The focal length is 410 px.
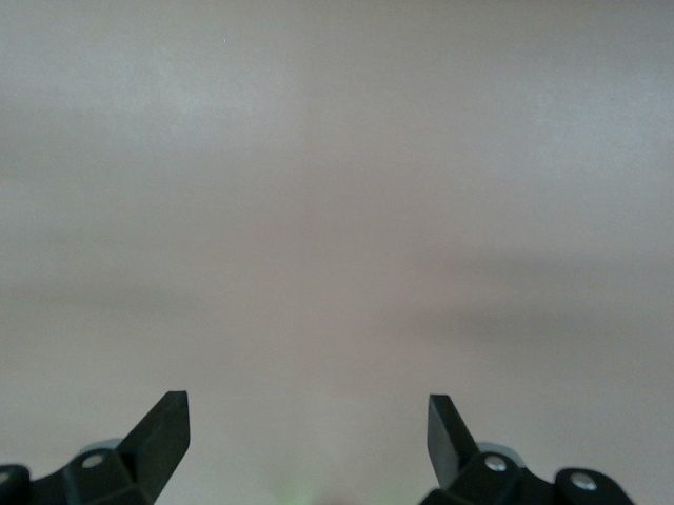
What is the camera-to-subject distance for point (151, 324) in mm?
608

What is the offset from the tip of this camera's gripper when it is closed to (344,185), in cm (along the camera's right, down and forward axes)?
(1.8, -15.2, 38.7)

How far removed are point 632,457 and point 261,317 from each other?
2.025 feet

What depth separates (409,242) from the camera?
0.56 meters

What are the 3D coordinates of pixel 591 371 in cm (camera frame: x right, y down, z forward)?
(37.5, 17.6, 60.2)

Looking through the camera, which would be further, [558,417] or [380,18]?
[558,417]

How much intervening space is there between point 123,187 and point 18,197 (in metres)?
0.15

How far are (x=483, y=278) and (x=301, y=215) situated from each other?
27.0 cm

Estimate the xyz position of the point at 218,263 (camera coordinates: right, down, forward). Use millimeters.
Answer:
(-173, 13, 582)

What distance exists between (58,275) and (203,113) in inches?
12.83

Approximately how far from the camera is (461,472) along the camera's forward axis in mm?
106

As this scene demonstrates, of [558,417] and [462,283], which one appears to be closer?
[462,283]

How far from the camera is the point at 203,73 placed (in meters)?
0.52

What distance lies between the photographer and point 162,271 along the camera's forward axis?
588 millimetres

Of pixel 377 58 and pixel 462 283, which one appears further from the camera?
pixel 462 283

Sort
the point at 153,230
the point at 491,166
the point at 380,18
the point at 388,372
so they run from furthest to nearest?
the point at 388,372 → the point at 153,230 → the point at 491,166 → the point at 380,18

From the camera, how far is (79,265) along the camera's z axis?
1.936 ft

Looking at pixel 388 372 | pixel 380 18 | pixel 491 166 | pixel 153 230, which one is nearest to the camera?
pixel 380 18

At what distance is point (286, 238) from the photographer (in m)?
0.57

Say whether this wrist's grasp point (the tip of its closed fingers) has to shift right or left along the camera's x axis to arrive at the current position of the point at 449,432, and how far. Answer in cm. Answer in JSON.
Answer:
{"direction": "right", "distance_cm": 4.3}

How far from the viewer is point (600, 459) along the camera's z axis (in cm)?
63.6

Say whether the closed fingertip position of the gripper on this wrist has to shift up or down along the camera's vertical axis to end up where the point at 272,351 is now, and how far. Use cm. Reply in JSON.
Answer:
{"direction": "down", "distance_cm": 8.7}

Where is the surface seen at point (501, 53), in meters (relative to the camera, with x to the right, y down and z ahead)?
(0.202, -0.251, 0.503)

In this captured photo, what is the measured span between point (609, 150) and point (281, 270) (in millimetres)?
465

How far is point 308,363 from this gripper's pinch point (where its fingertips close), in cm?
46.4

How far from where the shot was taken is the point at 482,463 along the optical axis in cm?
10.5

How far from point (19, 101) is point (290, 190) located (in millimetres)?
379
